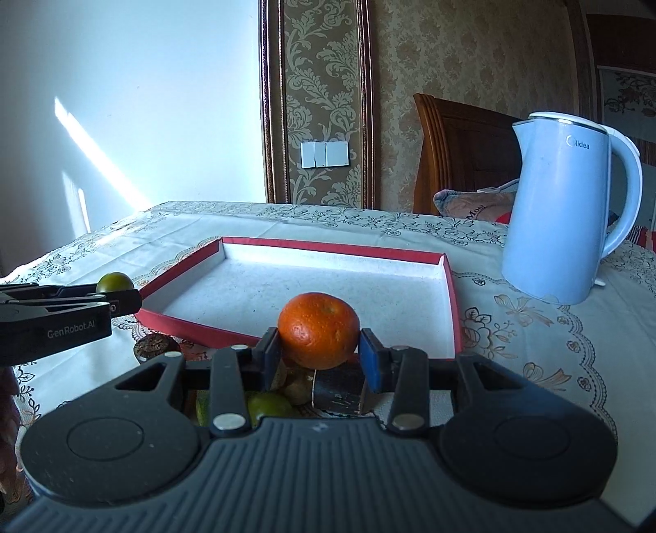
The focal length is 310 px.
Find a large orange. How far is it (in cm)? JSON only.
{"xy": [317, 324], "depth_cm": 13.2}
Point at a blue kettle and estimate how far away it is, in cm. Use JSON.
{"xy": [556, 243], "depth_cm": 28.9}
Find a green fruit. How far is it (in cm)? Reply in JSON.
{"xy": [112, 282], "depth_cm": 19.6}
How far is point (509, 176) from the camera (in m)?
1.327
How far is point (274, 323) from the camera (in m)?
0.304
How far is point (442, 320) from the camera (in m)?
0.290
